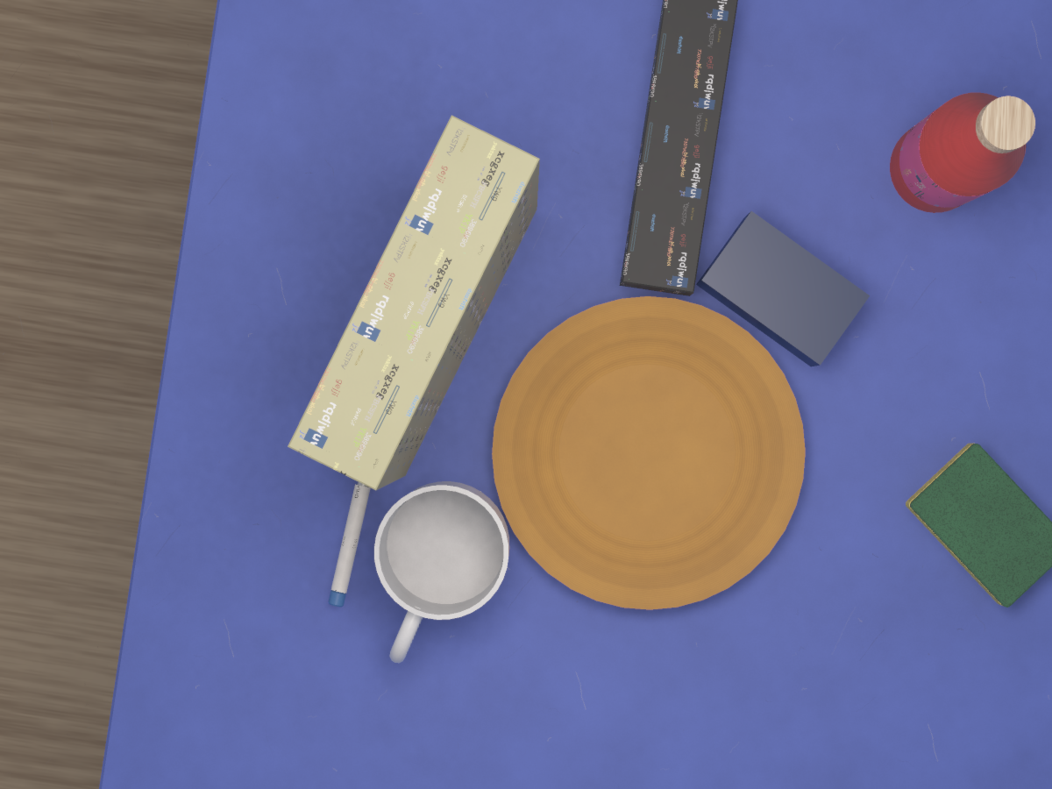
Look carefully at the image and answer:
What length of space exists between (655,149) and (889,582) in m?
0.32

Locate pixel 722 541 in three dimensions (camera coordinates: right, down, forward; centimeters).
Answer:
(12.8, 9.5, 151.5)

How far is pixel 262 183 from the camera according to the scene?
5.015 ft

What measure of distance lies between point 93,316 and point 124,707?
1.01 m

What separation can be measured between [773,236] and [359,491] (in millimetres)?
314

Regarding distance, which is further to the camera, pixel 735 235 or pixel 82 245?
pixel 82 245

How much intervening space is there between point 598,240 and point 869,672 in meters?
0.33

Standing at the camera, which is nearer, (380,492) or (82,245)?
(380,492)

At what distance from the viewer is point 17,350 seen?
8.111ft

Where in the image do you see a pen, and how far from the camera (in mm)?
(349, 544), 1516 mm

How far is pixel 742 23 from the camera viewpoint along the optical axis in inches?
60.21

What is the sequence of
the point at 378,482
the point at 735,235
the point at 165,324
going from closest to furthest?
the point at 378,482 < the point at 735,235 < the point at 165,324

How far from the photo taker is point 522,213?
1336mm

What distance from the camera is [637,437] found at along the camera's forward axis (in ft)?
5.00

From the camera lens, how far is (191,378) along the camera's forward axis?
152.7 centimetres

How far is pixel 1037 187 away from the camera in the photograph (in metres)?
1.53

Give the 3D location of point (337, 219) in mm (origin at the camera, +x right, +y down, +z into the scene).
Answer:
(-123, -115, 1528)

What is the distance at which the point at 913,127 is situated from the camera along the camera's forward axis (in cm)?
148.6

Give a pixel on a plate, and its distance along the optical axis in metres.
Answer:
[648,452], 1.523 metres
